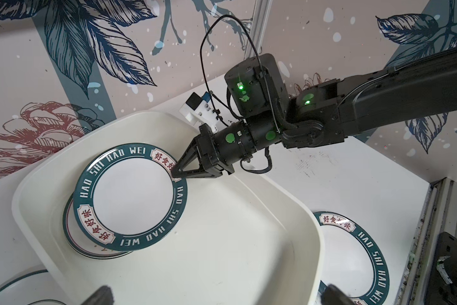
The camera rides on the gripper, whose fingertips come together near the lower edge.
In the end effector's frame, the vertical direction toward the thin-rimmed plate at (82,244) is down.
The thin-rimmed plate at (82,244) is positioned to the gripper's left.
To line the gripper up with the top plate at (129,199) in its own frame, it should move 16.3 centimeters left and 14.4 centimeters down.
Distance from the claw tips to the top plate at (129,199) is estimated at 36.3 centimeters.
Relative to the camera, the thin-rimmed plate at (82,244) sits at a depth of 36.9 centimeters.
